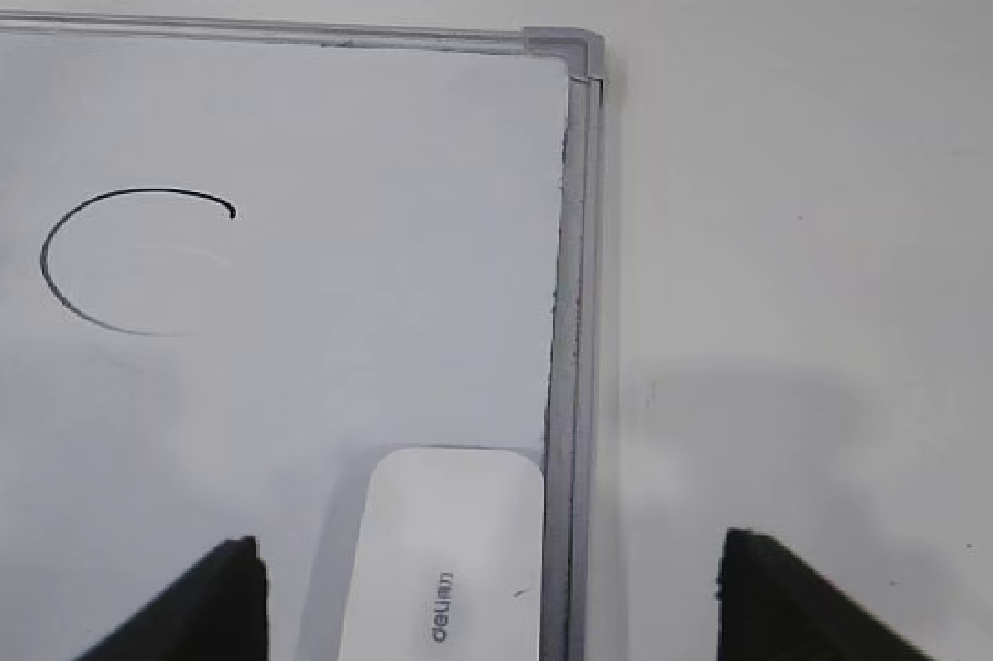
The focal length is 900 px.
**Question:** how much do we shift the wrist sideways to center the fingers on the blackboard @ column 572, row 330
Tell me briefly.
**Answer:** Around 41 millimetres to the right.

**Question:** Work out how far the gripper fingertips are from the eraser. Tell me briefly.
**Answer:** Around 160 millimetres to the eraser.

**Question:** Estimate depth: the blackboard. Tell me briefly.
**Answer:** I'd say 394 millimetres.

